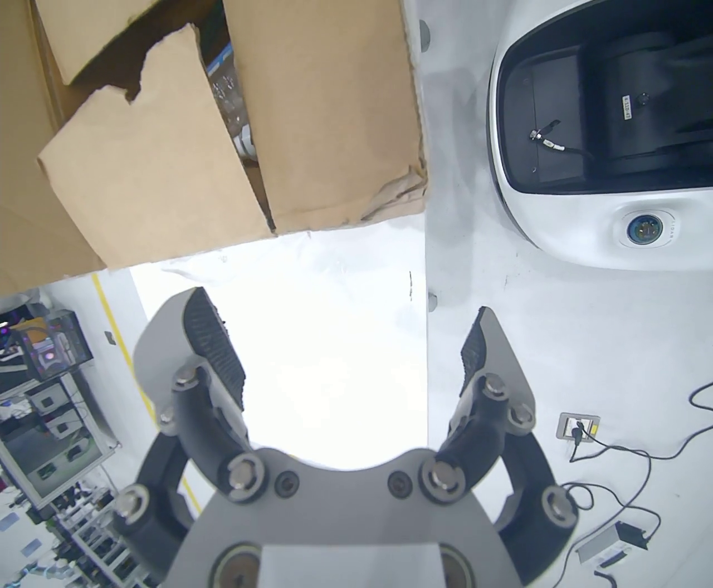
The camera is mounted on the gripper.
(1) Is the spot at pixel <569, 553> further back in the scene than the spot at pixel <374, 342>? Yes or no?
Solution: Yes
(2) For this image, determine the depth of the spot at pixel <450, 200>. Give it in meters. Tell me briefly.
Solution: 0.800 meters.
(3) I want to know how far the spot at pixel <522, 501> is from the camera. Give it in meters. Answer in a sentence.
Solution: That's 0.067 meters.
